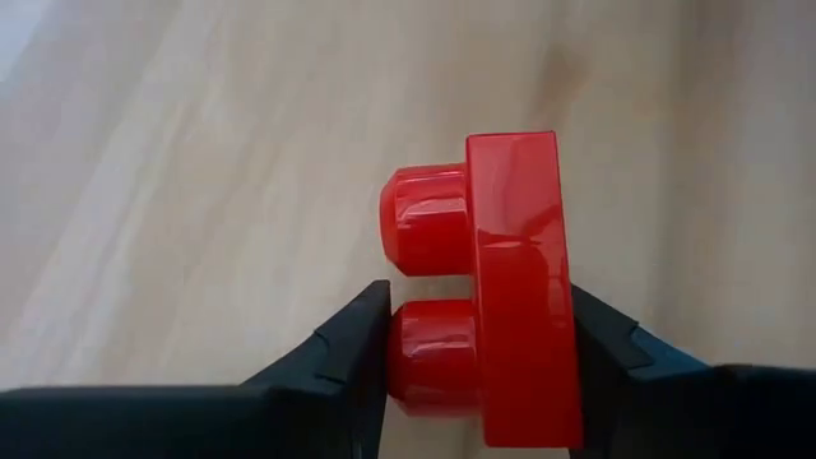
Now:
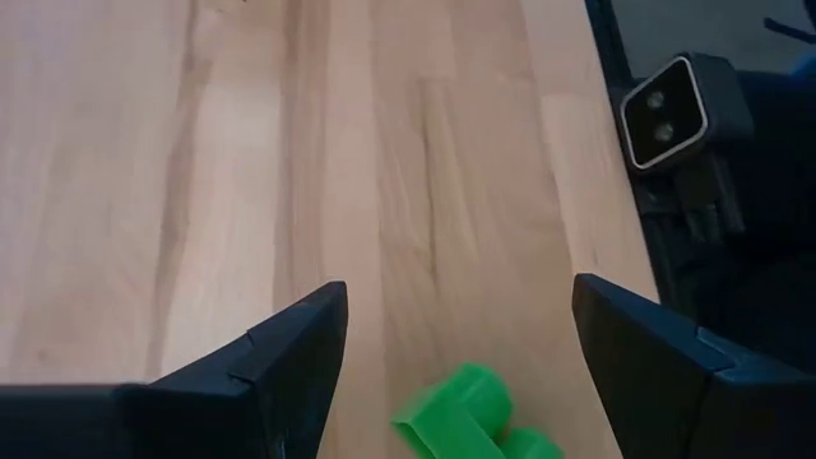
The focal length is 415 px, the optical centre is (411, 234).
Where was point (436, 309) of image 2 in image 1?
out of view
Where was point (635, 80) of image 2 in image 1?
out of view
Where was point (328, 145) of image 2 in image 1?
[741, 214]
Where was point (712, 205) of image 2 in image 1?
out of view
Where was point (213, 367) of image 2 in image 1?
on the gripper
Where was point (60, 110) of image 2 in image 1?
[399, 81]
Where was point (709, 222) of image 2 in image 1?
out of view
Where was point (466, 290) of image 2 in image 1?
out of view
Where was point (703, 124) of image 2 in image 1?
out of view
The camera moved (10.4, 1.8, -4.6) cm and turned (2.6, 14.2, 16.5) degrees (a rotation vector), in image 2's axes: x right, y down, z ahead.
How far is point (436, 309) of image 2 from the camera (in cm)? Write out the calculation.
In image 1: out of view, so can't triangulate
Estimated depth ≈ 17.9 cm
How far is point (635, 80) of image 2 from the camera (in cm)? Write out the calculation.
In image 1: out of view, so can't triangulate
Estimated depth ≈ 23.8 cm
